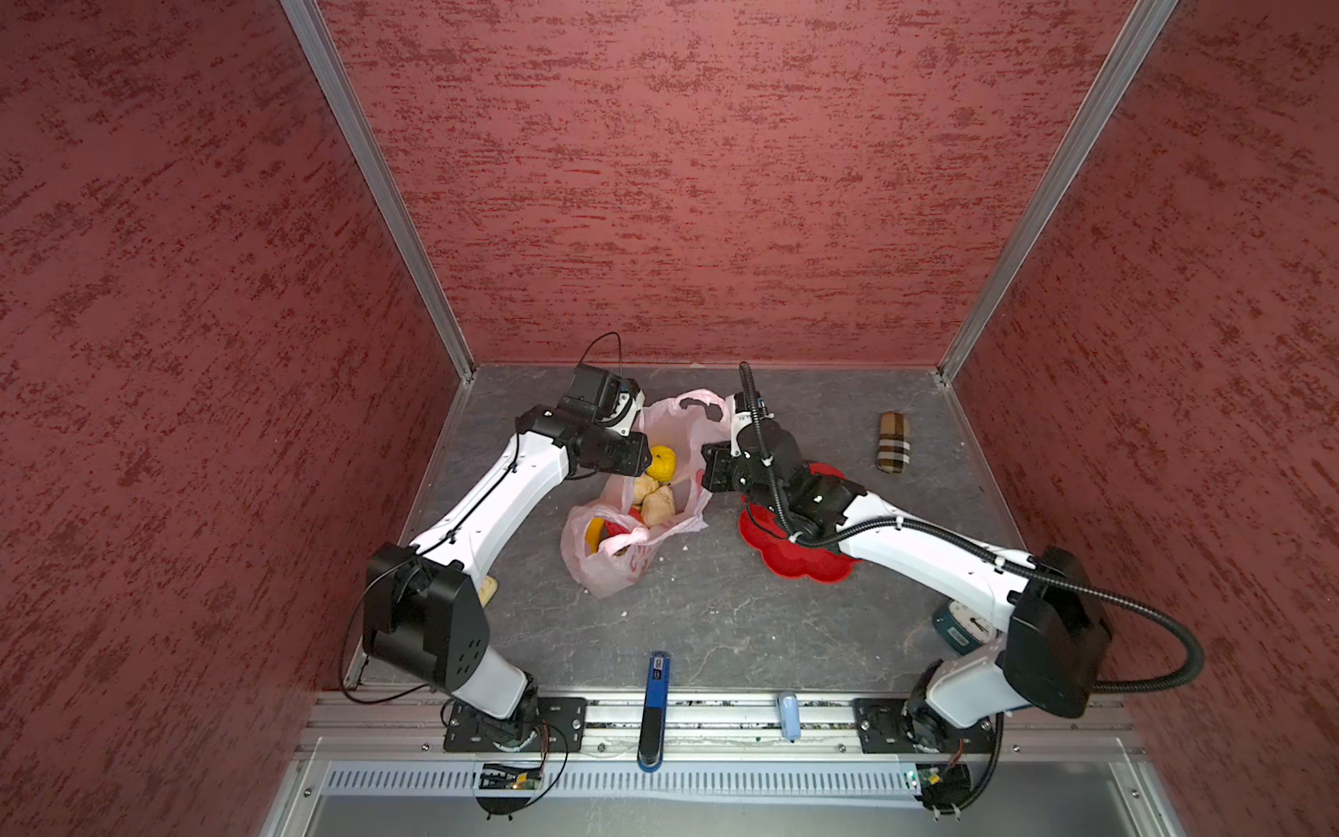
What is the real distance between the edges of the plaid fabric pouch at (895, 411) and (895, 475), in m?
0.156
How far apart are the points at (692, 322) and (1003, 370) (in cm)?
67.9
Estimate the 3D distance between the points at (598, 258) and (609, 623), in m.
0.701
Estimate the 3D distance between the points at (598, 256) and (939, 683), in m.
0.920
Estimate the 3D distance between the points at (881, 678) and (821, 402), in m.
0.585
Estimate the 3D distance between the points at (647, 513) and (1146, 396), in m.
0.800
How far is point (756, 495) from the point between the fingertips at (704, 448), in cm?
17.5
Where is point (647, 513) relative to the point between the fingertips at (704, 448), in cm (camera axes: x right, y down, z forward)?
-10.0, 12.8, 12.3
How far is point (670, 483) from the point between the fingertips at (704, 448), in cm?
21.9
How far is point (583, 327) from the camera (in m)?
1.178
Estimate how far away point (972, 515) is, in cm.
100.5
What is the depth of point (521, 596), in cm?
88.0
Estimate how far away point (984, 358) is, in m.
1.157
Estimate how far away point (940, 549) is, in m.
0.498
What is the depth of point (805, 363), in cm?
127.3
